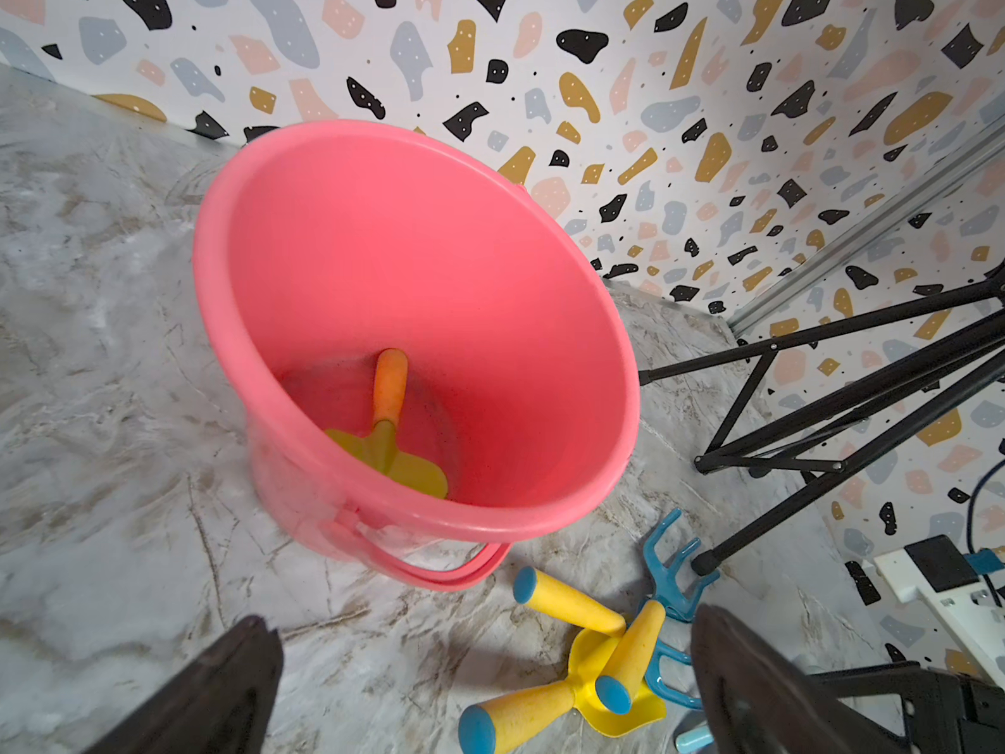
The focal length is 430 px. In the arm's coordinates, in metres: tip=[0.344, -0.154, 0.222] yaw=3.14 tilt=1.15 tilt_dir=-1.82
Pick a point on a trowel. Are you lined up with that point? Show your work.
Trowel: pixel (390, 450)
Spot straight below the gripper: (306, 685)
Offset right in the image ≈ 0.008 m
Offset up in the image ≈ 0.107 m
Image right, in the arm's axes = (cos(yaw), sin(yaw)) = (cos(3.14), sin(3.14)) = (-1.000, 0.002)
Image up, in the arm's axes = (-sin(yaw), cos(yaw)) = (-0.002, -1.000)
Move = offset right × image right + offset up × image up = 0.008 × (-1.000, 0.002) + 0.107 × (-0.002, -1.000) = (-0.008, -0.107) m
New position = tip + move = (0.344, -0.154) + (-0.008, -0.107) = (0.336, -0.261) m
Distance to move = √((-0.008)² + (-0.107)²) = 0.107 m
Lined up (within 0.02 m)? 0.107 ≥ 0.02, so no
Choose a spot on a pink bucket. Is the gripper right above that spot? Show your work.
Pink bucket: pixel (412, 260)
Spot straight below the gripper: (306, 685)
Offset right in the image ≈ -0.005 m (measured parallel to the ground, though from here the point appears right of the landing spot)
Offset up in the image ≈ 0.220 m
Image right, in the arm's axes = (cos(yaw), sin(yaw)) = (cos(3.14), sin(3.14)) = (-1.000, 0.002)
Image up, in the arm's axes = (-sin(yaw), cos(yaw)) = (-0.002, -1.000)
Move = offset right × image right + offset up × image up = -0.005 × (-1.000, 0.002) + 0.220 × (-0.002, -1.000) = (0.005, -0.220) m
New position = tip + move = (0.344, -0.154) + (0.005, -0.220) = (0.349, -0.374) m
Distance to move = √(0.005² + (-0.220)²) = 0.220 m
Lined up (within 0.02 m)? 0.220 ≥ 0.02, so no
